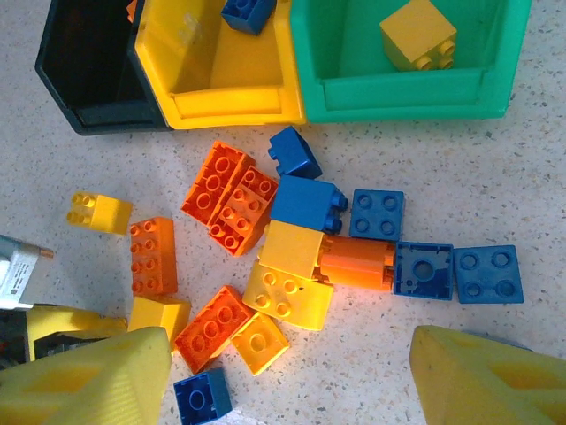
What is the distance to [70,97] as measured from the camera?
1.052 feet

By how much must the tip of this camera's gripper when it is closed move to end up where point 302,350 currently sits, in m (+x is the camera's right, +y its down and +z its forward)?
(0.012, 0.059, 0.149)

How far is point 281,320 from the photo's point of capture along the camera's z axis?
252 millimetres

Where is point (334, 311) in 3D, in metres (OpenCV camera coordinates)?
(0.035, 0.066, 0.239)

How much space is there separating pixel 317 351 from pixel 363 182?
12.2 cm

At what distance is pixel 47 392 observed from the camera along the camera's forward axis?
0.063m

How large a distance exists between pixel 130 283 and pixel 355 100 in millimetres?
248

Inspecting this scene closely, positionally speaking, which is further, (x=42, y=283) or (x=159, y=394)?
(x=42, y=283)

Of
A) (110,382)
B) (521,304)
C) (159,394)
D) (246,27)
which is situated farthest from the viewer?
(246,27)

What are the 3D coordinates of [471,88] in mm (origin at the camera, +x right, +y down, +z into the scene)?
(106, -72, 194)

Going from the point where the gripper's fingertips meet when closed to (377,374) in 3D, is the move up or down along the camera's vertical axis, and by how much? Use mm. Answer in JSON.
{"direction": "down", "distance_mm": 67}

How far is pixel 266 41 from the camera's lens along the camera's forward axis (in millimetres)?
300

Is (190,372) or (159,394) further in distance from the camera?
(190,372)

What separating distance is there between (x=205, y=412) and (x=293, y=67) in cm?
23.9

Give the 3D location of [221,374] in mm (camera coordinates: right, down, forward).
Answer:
(-46, 117, 254)

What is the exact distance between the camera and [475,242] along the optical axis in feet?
0.701

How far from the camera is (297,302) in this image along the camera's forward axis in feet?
0.756

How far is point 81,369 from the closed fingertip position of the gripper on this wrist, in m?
0.049

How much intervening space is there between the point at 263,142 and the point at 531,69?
19.0cm

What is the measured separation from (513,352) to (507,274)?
13.7 cm

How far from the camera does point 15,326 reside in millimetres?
259

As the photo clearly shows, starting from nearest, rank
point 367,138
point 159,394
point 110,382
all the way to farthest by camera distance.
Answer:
point 110,382
point 159,394
point 367,138

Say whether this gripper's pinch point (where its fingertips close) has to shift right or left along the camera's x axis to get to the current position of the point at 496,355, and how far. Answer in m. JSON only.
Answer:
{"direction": "right", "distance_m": 0.043}

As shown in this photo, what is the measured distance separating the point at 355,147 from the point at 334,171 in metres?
0.023

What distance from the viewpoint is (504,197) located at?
0.212m

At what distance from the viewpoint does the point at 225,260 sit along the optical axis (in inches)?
11.01

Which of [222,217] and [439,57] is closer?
[439,57]
